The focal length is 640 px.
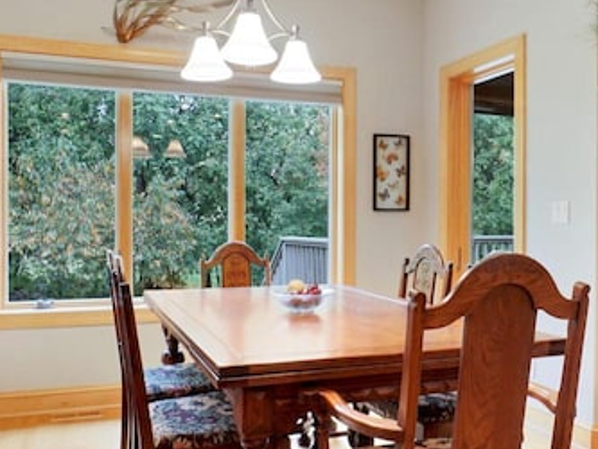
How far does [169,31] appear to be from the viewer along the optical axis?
404 centimetres

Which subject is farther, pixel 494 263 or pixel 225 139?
pixel 225 139

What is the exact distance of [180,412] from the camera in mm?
2172

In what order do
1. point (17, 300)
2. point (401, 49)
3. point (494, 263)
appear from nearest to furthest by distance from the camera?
1. point (494, 263)
2. point (17, 300)
3. point (401, 49)

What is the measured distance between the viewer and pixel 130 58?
3955mm

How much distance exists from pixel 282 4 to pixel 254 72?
1.75 ft

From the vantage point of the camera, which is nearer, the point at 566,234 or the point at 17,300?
the point at 566,234

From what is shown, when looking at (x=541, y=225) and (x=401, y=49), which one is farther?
(x=401, y=49)

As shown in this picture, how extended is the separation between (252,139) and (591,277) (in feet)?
7.63

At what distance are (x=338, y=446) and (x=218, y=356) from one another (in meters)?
1.87

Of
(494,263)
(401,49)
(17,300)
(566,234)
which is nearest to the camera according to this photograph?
(494,263)

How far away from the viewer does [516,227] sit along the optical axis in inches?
147

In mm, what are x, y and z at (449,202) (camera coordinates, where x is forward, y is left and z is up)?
(4414, -1057, 155)

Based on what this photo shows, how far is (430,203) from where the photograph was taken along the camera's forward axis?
4.58 meters

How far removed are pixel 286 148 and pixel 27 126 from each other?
5.33ft

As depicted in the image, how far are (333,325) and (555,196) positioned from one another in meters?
1.84

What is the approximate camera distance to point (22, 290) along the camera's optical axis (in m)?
3.93

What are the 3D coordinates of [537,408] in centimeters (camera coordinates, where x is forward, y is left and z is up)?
(358, -138, -106)

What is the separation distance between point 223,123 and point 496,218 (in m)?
1.92

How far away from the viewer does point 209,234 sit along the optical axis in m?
4.27

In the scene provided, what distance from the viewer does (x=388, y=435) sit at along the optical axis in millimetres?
1398

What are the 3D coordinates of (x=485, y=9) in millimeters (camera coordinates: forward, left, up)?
(3987, -1176, 1344)

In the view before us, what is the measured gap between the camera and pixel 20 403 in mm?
3745
